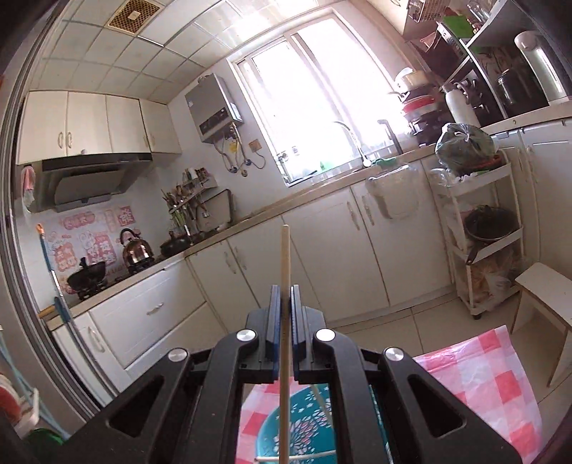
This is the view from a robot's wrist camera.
300 cm — is the spot at (x=131, y=159) closer than that to the camera? True or false? Answer: true
Please report the distance between the lens and the spot at (x=455, y=268). Tell me briefly. Answer: It's 81.8 cm away.
Give the depth of the spot at (x=237, y=132) relative to the camera. Tell me briefly. Answer: It's roughly 152.2 cm from the lens.
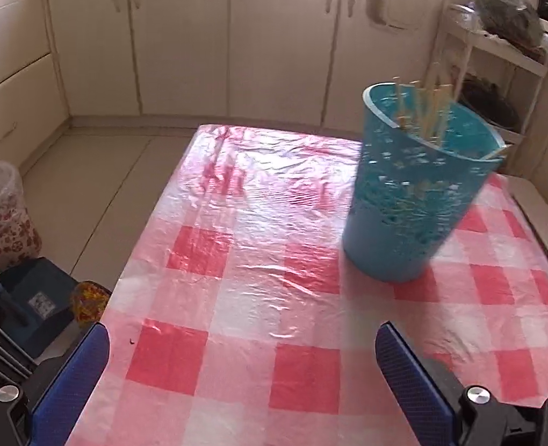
70 cm — is the spot at (x=65, y=143) closer than that to the camera? True or false? Answer: false
Please report the distance between the lens and the spot at (x=407, y=186). Tell me briefly. Answer: It's 23.1 cm away.
Give the depth of the spot at (x=215, y=164) relative to the camera. Tell me briefly. Answer: It's roughly 41.4 cm from the lens.
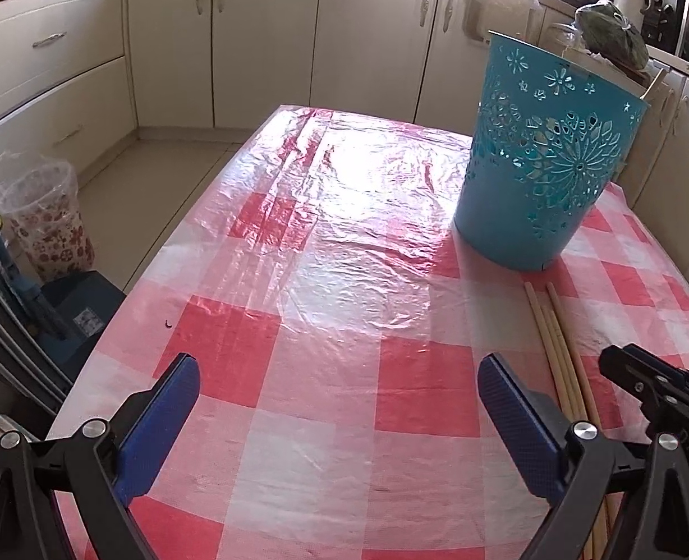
30 cm — is the spot at (x=279, y=434) closer than that to the camera? True or false? Answer: true
Please report the distance between the lens and the spot at (x=340, y=354). Tell me briefly. Answer: It's 17.7 cm away.
Give the depth of the spot at (x=358, y=98) relative to the camera. Tell me briefly. Answer: It's roughly 106.4 cm from the lens.
